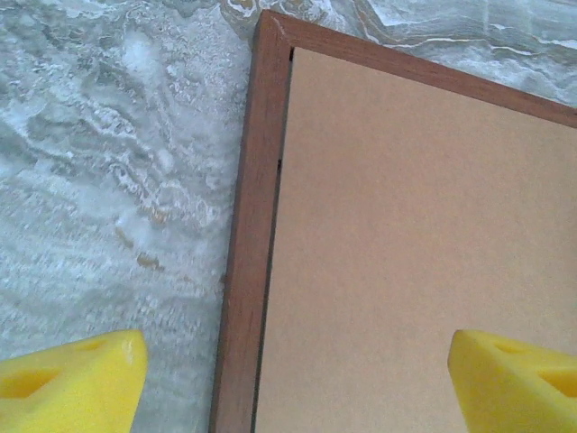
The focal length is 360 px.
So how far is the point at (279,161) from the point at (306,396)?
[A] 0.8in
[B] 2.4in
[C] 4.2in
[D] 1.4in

[C]

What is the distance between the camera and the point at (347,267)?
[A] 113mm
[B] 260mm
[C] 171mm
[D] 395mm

[C]

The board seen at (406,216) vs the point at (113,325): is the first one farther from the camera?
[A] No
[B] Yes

[B]

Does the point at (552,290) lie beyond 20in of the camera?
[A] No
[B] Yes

[A]

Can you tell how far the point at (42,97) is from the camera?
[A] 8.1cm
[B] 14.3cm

[B]

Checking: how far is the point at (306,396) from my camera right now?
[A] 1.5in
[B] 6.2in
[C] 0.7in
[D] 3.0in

[B]

